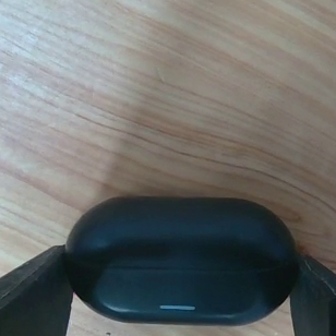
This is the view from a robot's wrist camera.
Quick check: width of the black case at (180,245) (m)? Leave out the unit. 0.036
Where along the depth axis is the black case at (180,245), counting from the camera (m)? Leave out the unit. 0.125
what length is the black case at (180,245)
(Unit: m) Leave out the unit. 0.065
